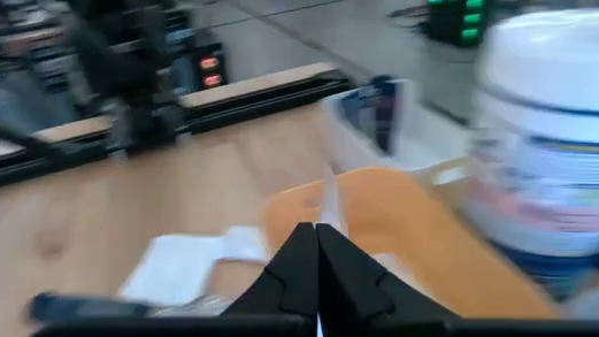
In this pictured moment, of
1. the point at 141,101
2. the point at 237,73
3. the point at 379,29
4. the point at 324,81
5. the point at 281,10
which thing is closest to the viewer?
the point at 141,101

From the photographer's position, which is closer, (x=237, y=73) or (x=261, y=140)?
(x=261, y=140)

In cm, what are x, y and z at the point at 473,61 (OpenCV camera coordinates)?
(135.3, -83.7, 299.1)

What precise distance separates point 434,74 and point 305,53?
1.21 m

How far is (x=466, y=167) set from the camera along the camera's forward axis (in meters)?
0.30

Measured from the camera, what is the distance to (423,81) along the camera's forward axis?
278.0 cm

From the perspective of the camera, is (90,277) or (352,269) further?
(90,277)

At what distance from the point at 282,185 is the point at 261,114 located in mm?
215

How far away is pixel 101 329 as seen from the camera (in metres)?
0.03

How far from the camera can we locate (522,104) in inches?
9.12

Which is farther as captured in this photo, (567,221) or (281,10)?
(281,10)

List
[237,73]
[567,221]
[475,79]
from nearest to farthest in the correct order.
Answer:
[567,221], [475,79], [237,73]

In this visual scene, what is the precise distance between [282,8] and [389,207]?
4663mm

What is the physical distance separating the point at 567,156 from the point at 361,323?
0.741 feet

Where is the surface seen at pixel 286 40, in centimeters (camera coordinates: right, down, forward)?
(-13.6, -130.9, 385.3)

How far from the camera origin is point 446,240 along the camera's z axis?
305mm

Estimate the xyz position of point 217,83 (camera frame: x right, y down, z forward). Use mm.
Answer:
(-555, -576, 2517)

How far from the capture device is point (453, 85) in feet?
8.78

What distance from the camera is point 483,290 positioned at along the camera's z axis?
27.5 centimetres

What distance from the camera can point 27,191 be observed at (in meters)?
0.53

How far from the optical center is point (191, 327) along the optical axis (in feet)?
0.11

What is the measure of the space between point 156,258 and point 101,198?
0.17 meters

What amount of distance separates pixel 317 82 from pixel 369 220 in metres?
0.41
